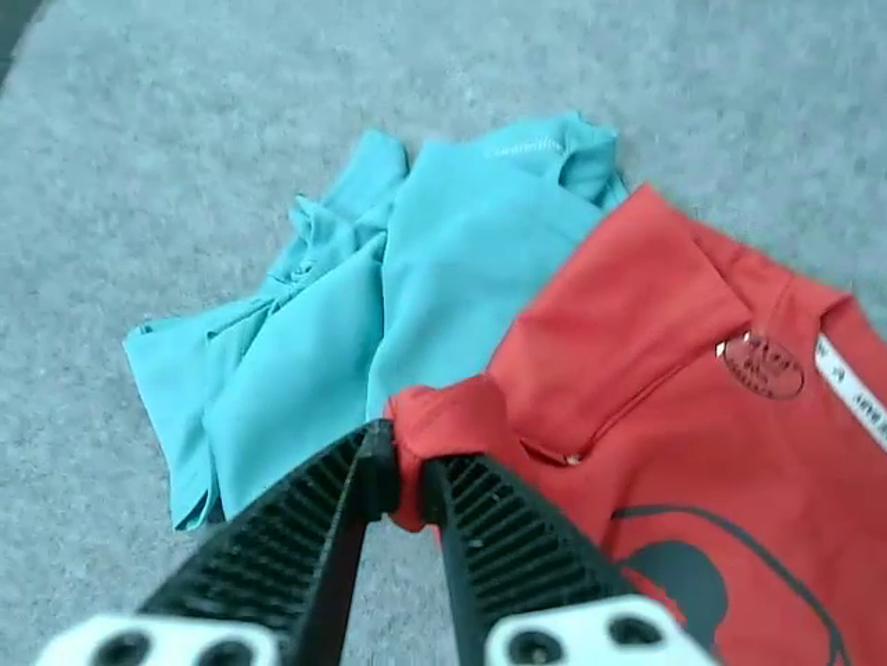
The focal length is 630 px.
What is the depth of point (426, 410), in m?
0.127
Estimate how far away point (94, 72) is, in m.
0.388
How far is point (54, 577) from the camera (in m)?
0.302
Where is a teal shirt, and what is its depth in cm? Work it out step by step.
Location: (395, 290)
Edges: (169, 466), (580, 118)
Apparent span = √((580 - 169)² + (466 - 118)²) = 539 px
Real span ≈ 24.5 cm
Depth = focal length · real span / apparent span = 630 · 24.5 / 539 = 28.6 cm
